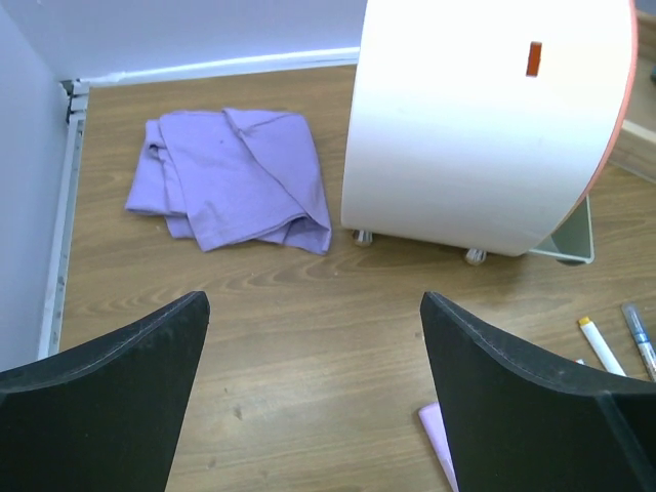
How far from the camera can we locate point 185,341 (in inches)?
4.99

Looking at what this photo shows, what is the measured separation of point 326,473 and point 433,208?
25.2cm

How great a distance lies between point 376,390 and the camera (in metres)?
0.391

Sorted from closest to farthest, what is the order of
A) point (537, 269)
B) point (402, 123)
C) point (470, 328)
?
point (470, 328) → point (402, 123) → point (537, 269)

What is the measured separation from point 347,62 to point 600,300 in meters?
0.458

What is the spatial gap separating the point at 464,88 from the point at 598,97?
81 millimetres

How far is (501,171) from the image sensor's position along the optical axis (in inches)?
10.77

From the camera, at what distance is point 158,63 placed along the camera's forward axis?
22.38 inches

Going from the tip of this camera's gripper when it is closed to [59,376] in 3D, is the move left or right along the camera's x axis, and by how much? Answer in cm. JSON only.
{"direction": "left", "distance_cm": 4.4}

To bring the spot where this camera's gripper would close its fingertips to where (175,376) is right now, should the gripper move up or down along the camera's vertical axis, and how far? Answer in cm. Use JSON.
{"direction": "down", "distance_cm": 1.9}

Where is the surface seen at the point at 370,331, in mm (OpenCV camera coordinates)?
(41, 83, 415)

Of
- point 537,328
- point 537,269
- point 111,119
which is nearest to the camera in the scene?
point 537,328

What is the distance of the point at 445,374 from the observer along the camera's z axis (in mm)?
122

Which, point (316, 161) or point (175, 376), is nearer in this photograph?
point (175, 376)

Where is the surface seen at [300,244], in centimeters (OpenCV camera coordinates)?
(-3.3, -0.7, 45.0)

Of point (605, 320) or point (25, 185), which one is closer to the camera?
point (605, 320)

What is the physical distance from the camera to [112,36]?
1.719 ft

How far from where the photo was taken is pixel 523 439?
7.4 cm

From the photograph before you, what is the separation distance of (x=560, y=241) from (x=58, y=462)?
0.431 meters

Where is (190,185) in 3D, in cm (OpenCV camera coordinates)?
(-15.6, -7.3, 44.6)

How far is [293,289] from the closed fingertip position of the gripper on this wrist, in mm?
285

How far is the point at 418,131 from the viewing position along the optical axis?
266mm

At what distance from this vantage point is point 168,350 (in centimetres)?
11.4

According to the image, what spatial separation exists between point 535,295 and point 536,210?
181mm

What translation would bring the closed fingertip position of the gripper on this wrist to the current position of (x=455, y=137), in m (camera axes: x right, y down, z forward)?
(0.089, -0.093, 0.115)

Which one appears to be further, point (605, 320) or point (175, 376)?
point (605, 320)
